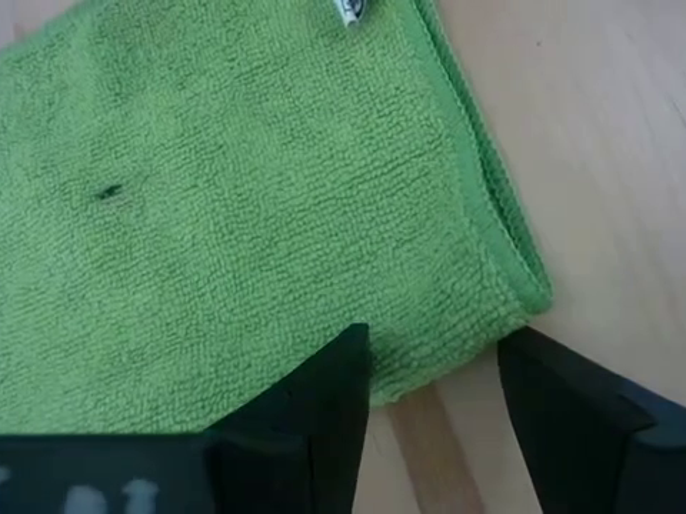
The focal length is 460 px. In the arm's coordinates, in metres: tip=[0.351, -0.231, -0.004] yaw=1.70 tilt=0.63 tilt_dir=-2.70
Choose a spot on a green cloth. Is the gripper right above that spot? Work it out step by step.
Green cloth: pixel (220, 190)
Going straight down, the gripper lands at: (431, 342)
Offset right in the image ≈ -0.059 m
Offset up in the image ≈ 0.043 m
Image right, in the arm's axes = (cos(yaw), sin(yaw)) = (cos(1.70), sin(1.70)) = (-0.129, 0.992)
Image up, in the arm's axes = (-sin(yaw), cos(yaw)) = (-0.992, -0.129)
Move = offset right × image right + offset up × image up = -0.059 × (-0.129, 0.992) + 0.043 × (-0.992, -0.129) = (-0.035, -0.064) m
Target = tip + move = (0.351, -0.231) + (-0.035, -0.064) = (0.316, -0.295) m
Length of the move = √((-0.035)² + (-0.064)²) = 0.073 m
Lined up (within 0.02 m)? 0.073 ≥ 0.02, so no
